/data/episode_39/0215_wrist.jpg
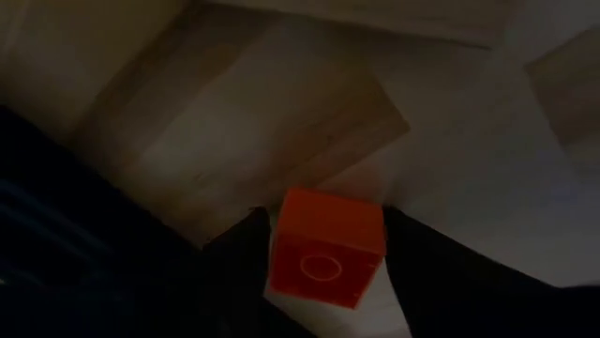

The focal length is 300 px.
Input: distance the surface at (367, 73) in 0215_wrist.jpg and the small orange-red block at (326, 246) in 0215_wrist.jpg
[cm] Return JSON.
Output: {"value_cm": 4.9}
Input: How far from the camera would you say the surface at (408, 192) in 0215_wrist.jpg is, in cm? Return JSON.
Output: {"value_cm": 9.6}
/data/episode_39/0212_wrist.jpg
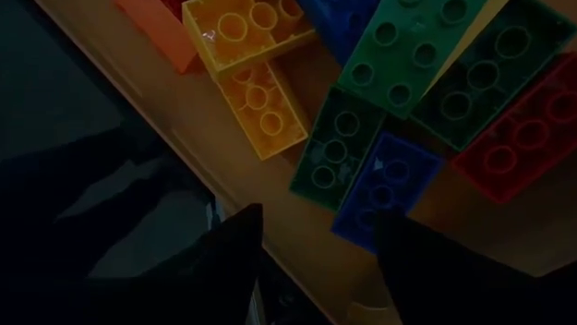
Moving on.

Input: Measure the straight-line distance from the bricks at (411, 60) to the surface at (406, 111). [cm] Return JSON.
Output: {"value_cm": 1.9}
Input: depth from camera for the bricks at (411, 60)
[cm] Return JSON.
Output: {"value_cm": 11.0}
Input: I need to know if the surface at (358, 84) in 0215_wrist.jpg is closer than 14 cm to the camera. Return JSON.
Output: {"value": true}
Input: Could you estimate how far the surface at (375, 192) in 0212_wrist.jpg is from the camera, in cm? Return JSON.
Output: {"value_cm": 15.7}
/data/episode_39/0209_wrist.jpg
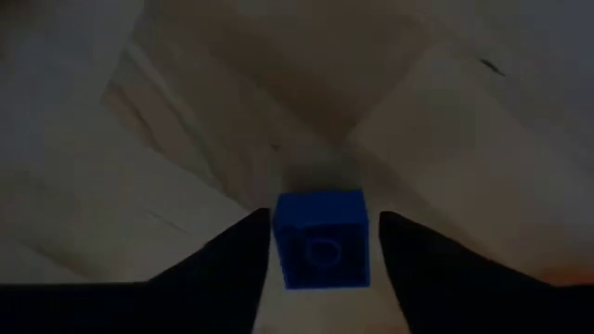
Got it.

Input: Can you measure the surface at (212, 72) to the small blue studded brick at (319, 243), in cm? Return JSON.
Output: {"value_cm": 7.0}
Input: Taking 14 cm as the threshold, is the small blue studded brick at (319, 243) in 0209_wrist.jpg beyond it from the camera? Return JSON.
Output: {"value": false}
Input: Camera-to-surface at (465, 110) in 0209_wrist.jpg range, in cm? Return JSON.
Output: {"value_cm": 10.0}
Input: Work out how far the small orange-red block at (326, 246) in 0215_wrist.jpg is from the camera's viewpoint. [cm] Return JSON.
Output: {"value_cm": 8.8}
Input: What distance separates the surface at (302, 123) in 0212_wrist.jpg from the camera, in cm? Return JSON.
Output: {"value_cm": 16.0}
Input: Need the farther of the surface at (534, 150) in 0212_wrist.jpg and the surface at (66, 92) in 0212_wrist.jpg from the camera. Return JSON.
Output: {"value": "surface at (66, 92) in 0212_wrist.jpg"}
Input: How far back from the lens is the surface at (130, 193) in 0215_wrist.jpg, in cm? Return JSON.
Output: {"value_cm": 11.7}
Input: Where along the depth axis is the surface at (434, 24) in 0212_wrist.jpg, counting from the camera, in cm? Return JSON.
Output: {"value_cm": 10.5}
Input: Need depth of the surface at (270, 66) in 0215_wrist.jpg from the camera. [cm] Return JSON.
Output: {"value_cm": 7.9}
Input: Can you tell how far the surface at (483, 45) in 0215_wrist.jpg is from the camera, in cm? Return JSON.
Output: {"value_cm": 6.8}
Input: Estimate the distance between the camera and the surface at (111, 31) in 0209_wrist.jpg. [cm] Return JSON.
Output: {"value_cm": 9.8}
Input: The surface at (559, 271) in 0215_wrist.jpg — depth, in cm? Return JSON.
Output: {"value_cm": 10.6}
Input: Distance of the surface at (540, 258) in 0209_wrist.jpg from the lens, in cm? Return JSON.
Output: {"value_cm": 12.5}
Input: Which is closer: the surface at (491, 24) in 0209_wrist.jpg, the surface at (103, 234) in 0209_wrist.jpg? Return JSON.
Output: {"value": "surface at (491, 24) in 0209_wrist.jpg"}
